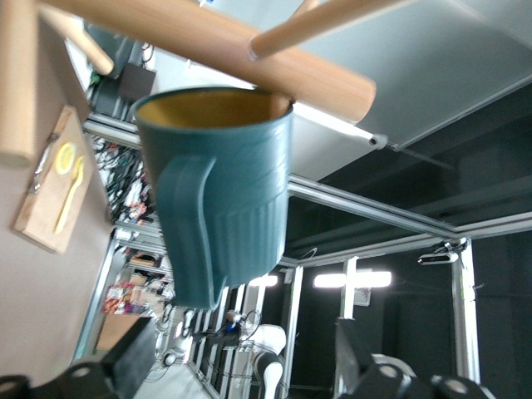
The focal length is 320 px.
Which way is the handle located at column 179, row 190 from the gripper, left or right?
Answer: left
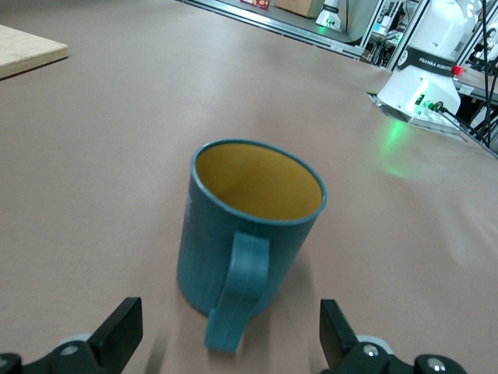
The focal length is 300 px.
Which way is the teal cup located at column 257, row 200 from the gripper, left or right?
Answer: right
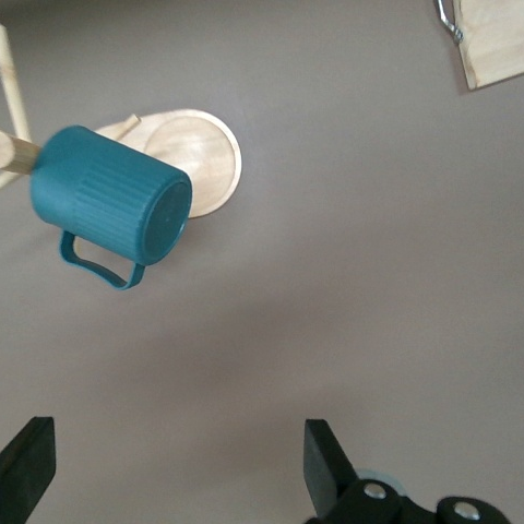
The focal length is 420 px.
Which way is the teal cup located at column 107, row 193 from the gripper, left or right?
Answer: left
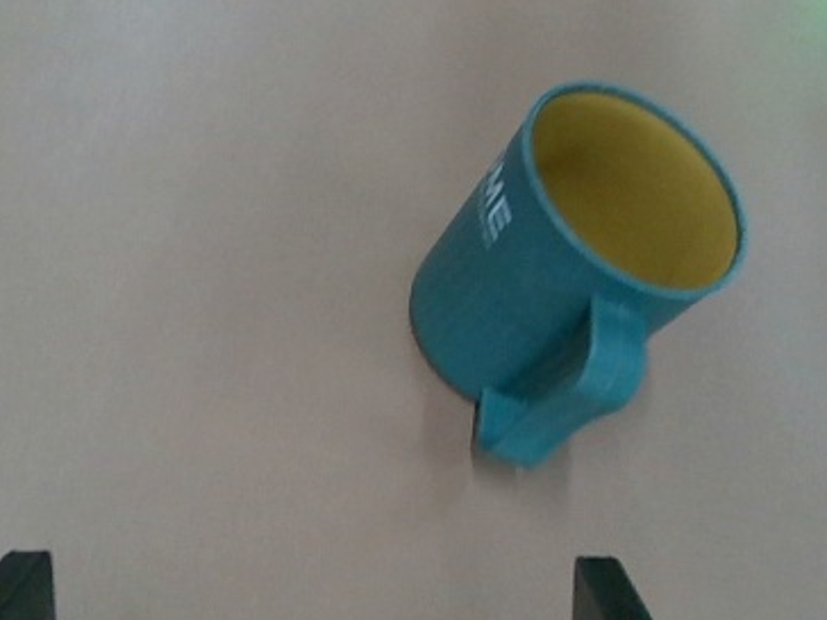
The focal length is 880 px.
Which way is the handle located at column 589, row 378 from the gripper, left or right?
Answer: right
